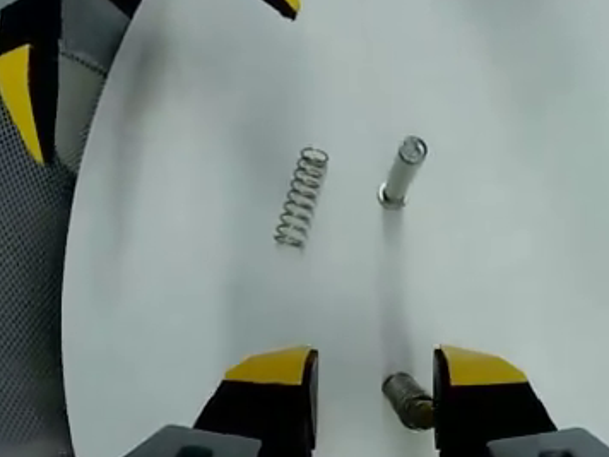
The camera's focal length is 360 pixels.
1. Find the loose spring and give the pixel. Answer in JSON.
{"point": [298, 197]}
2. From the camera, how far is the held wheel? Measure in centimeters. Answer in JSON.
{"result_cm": null}
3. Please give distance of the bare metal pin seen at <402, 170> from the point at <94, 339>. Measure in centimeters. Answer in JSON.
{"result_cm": 19.3}
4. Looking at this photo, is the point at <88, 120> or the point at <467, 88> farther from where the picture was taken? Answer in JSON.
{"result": "point at <88, 120>"}
